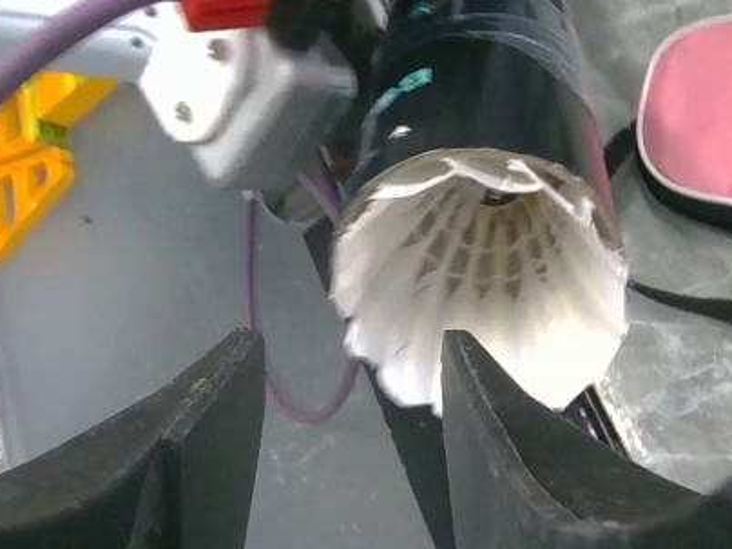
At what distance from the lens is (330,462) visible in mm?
519

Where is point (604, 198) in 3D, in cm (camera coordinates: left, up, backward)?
(-5.2, 1.7, -17.2)

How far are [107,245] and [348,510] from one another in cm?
33.2

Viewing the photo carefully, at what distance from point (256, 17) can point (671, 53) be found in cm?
31.5

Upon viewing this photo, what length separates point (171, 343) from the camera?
62.4 centimetres

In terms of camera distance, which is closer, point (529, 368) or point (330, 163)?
point (529, 368)

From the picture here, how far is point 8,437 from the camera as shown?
0.72 m

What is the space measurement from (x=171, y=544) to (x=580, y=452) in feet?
0.15

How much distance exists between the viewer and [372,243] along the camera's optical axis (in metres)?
0.18

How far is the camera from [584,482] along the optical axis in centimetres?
7.6

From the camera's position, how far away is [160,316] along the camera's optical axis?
2.087 ft

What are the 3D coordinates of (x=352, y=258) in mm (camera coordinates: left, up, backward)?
(3, 4, -177)

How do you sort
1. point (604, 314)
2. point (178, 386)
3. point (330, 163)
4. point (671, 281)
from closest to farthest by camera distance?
point (178, 386)
point (604, 314)
point (330, 163)
point (671, 281)

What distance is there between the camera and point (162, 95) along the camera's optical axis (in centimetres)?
20.6

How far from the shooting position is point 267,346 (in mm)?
567

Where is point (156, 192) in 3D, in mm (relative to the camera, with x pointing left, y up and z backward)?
(176, 69, -662)

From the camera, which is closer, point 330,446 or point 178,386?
point 178,386

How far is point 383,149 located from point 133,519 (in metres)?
0.12

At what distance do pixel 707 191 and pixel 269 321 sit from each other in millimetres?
309

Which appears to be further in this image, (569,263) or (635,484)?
(569,263)

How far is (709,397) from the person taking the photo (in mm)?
401

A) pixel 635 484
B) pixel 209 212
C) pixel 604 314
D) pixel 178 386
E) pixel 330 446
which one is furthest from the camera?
pixel 209 212

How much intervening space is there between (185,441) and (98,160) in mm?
675
